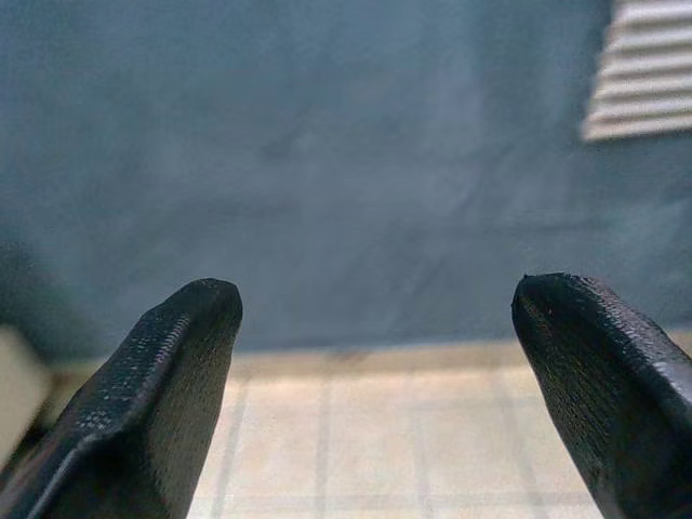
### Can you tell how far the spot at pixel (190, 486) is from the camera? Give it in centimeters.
7.5 centimeters.

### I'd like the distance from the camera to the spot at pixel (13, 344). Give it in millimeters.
777 millimeters.

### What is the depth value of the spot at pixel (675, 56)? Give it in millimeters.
515 millimeters.

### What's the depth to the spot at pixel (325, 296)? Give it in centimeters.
81.0 centimeters.

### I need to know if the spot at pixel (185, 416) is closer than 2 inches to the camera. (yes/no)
No.

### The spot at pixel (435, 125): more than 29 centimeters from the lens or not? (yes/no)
Yes.

